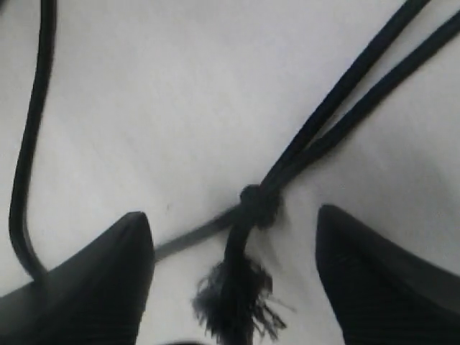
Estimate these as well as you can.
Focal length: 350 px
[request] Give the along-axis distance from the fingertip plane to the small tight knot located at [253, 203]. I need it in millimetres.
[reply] Around 43 mm forward.
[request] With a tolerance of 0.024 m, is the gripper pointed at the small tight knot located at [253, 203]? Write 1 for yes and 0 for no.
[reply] 1
